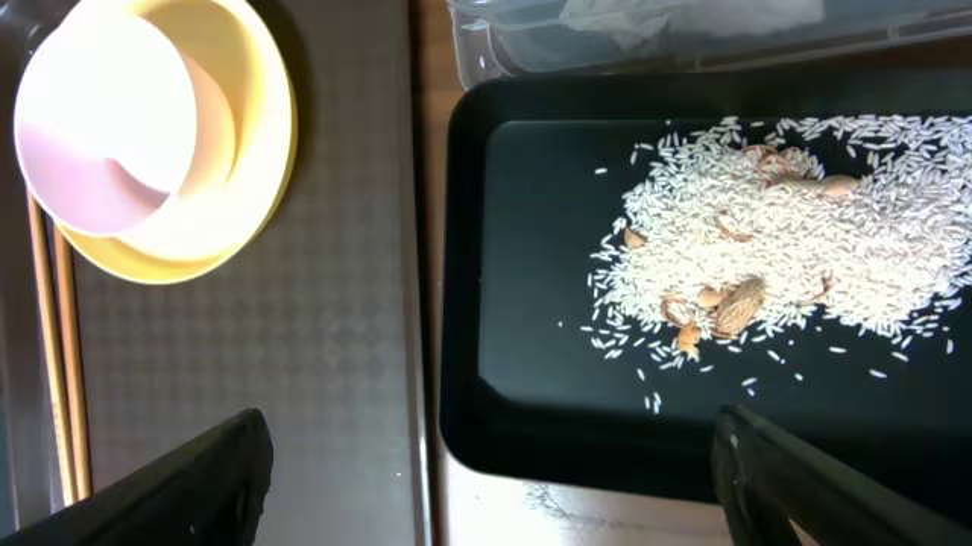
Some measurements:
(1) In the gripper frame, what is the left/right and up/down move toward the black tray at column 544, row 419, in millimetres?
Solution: right by 33 / down by 113
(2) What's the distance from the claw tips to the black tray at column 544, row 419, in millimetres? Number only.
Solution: 181
